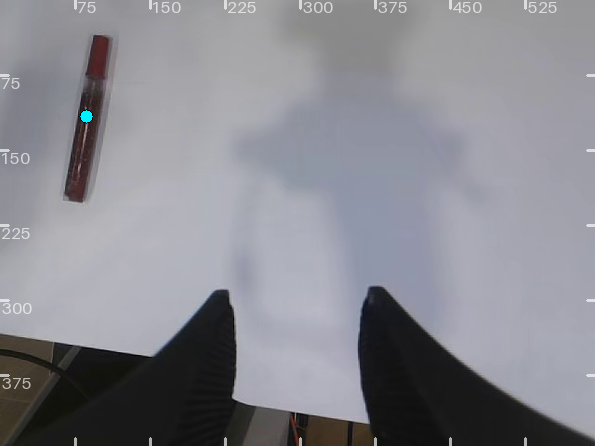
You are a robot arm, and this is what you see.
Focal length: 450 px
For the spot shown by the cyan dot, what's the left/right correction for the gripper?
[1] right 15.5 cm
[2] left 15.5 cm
2
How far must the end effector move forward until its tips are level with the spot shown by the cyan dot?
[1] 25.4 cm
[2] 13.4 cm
1
